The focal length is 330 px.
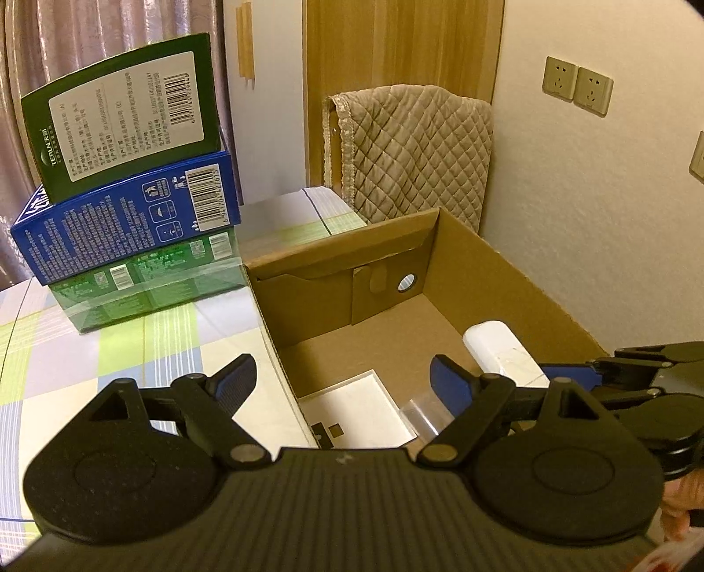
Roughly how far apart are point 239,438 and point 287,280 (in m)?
0.23

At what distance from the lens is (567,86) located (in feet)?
1.62

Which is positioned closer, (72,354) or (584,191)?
(72,354)

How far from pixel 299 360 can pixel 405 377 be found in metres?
0.11

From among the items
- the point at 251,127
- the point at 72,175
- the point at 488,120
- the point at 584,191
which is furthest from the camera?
the point at 251,127

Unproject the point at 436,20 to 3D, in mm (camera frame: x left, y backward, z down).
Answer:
(-182, -488, -519)

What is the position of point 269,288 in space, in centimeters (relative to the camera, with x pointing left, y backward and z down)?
(6.8, -28.6, 0.8)

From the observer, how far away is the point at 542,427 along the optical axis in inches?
2.42

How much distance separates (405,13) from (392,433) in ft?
2.18

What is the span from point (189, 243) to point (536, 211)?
75.7 centimetres

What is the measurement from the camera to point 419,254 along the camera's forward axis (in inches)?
14.30

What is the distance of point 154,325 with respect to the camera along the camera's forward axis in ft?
1.21

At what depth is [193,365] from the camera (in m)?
0.33

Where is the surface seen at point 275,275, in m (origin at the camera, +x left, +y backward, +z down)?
(0.061, -0.281, -0.004)

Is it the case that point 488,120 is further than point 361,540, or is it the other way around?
point 488,120

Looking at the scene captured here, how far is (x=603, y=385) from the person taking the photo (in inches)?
6.11

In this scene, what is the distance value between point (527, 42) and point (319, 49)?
49.6 centimetres

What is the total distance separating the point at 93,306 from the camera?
1.064ft

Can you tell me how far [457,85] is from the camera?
616 millimetres

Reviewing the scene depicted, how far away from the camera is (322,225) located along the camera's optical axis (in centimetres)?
52.9

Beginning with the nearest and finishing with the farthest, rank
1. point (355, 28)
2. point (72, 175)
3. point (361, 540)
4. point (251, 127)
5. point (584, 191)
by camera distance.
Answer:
point (361, 540) → point (72, 175) → point (355, 28) → point (584, 191) → point (251, 127)

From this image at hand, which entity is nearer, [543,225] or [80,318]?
[80,318]

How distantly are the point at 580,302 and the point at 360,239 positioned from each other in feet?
2.21
